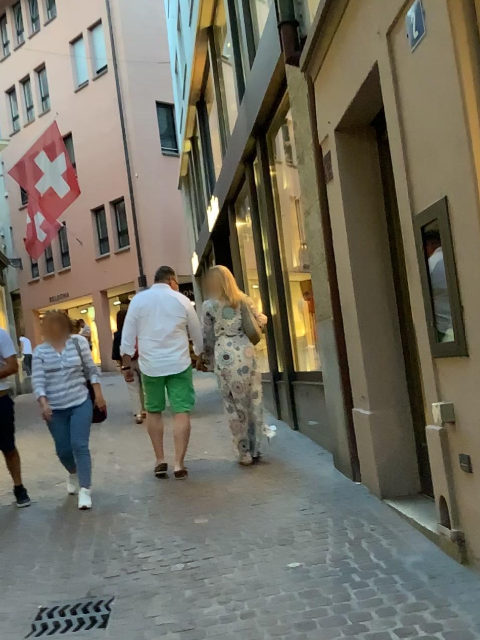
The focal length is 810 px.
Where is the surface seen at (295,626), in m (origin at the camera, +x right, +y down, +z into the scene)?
(0.22, 1.21, 3.17)

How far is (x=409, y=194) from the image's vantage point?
3667 mm

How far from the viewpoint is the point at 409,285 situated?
3846 mm

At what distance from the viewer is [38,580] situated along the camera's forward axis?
13.8 feet

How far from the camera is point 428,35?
3287mm

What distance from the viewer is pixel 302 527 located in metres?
4.57

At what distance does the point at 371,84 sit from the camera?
4.23 m

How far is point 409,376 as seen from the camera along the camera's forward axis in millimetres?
4674

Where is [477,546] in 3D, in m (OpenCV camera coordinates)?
(0.99, 0.95, 3.40)

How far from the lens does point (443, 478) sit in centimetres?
375

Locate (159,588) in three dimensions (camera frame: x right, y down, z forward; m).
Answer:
(-0.39, 1.31, 3.87)

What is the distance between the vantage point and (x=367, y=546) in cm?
405
